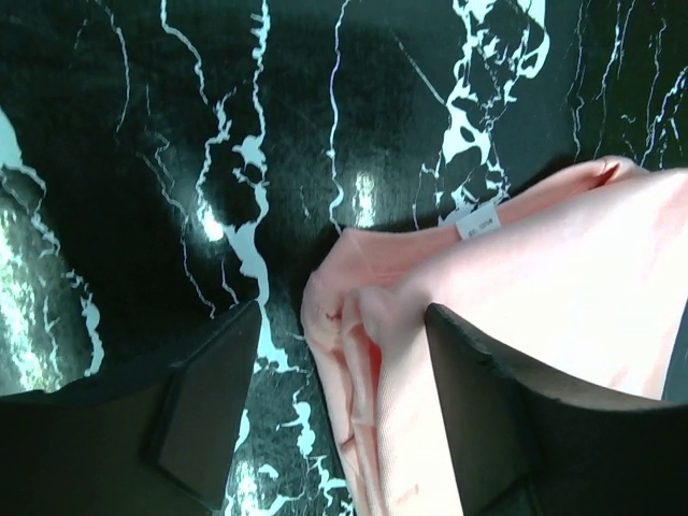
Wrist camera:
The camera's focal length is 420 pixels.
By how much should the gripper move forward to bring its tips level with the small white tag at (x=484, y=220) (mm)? 56 millimetres
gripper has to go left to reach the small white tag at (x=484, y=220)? nope
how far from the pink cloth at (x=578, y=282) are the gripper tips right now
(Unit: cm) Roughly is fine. 12 centimetres
